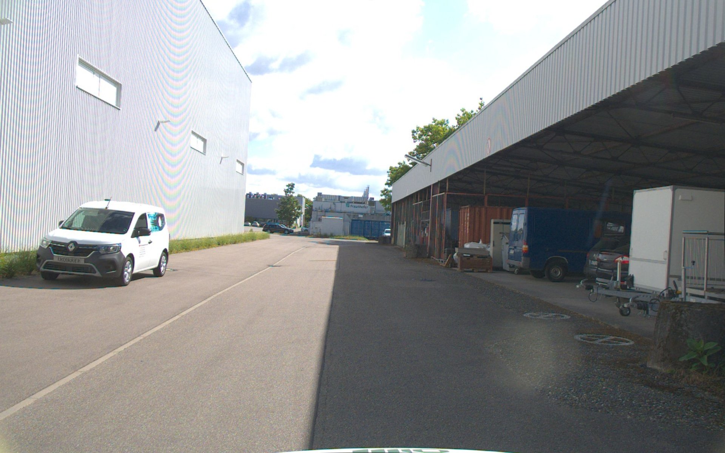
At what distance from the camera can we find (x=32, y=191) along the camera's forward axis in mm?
18636

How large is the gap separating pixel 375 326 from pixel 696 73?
10369 millimetres

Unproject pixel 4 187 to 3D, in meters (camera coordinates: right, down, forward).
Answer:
(-10.21, -0.94, 17.11)

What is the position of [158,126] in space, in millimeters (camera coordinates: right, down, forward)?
(-10605, -4634, 30812)

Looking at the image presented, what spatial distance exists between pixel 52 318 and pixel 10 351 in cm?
234

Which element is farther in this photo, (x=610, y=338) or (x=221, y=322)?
(x=221, y=322)

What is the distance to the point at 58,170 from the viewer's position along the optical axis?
20.1 meters

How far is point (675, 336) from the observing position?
22.2 feet

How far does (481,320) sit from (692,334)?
416cm

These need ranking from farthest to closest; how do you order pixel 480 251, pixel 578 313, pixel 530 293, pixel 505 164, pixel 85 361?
pixel 505 164 > pixel 480 251 > pixel 530 293 > pixel 578 313 > pixel 85 361

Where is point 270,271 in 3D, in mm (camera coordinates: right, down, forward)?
(-3376, 1595, 21132)

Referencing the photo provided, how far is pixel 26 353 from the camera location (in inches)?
276

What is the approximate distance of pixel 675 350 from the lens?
22.2 ft

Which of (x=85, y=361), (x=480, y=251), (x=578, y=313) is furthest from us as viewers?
(x=480, y=251)

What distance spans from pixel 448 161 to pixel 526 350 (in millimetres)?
20859

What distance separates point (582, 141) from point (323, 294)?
1458cm

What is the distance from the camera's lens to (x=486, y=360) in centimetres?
729

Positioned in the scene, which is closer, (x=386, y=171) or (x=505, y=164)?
(x=505, y=164)

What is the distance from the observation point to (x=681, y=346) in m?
6.69

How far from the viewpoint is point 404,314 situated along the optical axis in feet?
36.2

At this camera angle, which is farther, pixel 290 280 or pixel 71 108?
pixel 71 108

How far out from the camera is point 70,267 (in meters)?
12.7

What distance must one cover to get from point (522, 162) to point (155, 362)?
28147mm
